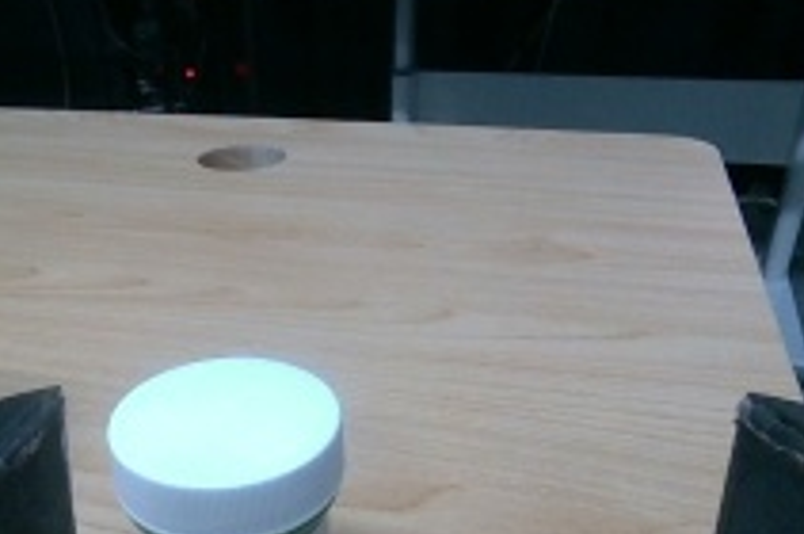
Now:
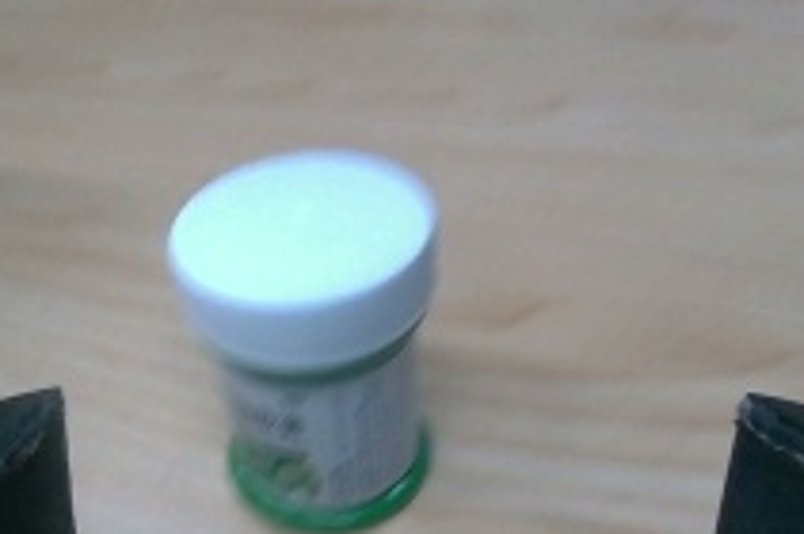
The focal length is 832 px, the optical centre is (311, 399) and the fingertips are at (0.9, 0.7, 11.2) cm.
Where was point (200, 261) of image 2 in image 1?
[133, 448]
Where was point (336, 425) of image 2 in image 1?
out of view
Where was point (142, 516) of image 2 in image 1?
out of view
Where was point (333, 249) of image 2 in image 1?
[256, 437]
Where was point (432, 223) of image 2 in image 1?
[341, 416]
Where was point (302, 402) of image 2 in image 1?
out of view
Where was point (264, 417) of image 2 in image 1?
out of view
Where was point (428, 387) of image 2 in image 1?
out of view
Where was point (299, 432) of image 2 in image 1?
out of view
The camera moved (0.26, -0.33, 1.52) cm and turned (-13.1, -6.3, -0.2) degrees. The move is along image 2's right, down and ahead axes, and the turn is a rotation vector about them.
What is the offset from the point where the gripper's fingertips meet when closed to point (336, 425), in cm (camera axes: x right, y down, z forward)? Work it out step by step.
In image 1: out of view, so can't triangulate
Depth by eye ~ 13.2 cm
Right of the camera = (x - centre x) * depth / focal length = (336 - 311) * 13.2 / 832 = 0.4 cm
Down from the camera = (y - centre y) * depth / focal length = (425 - 399) * 13.2 / 832 = 0.4 cm
Offset = (right, down, depth) - fingertips = (0.4, 0.4, 13.2) - (0.9, 0.7, 11.2) = (-0.5, -0.3, 2.0) cm
Between the fingers? no
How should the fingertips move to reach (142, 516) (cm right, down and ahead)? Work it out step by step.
In image 1: out of view, so can't triangulate
Depth by eye ~ 15.8 cm
Right of the camera = (x - centre x) * depth / focal length = (142 - 311) * 15.8 / 832 = -3.2 cm
Down from the camera = (y - centre y) * depth / focal length = (516 - 399) * 15.8 / 832 = 2.2 cm
Offset = (right, down, depth) - fingertips = (-3.2, 2.2, 15.8) - (0.9, 0.7, 11.2) = (-4.1, 1.5, 4.6) cm
Between the fingers? no
